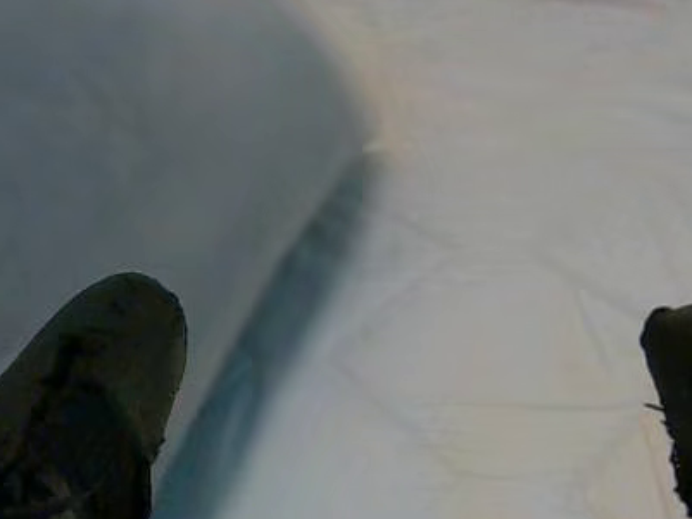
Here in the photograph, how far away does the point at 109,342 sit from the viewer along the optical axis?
0.08 meters

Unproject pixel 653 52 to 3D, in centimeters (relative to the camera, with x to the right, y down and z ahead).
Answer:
(20.8, -14.0, 46.8)

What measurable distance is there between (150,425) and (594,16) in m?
0.54

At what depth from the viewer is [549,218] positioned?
35.9 centimetres

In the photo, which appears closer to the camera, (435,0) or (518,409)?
(518,409)

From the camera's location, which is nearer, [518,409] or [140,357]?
[140,357]

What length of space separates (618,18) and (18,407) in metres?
0.55

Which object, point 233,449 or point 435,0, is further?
point 435,0

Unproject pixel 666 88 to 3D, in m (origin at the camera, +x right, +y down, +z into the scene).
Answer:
(0.200, -0.106, 0.430)

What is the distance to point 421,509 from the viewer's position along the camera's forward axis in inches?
9.95

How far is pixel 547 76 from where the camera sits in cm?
47.8

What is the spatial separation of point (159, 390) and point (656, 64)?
455 millimetres

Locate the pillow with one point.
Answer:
[18, 143]

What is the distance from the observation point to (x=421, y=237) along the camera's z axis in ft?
1.22

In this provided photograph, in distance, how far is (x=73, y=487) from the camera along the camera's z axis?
65 mm

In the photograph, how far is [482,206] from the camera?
0.38 metres

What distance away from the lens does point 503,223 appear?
0.36m

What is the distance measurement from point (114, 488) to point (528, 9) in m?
0.58
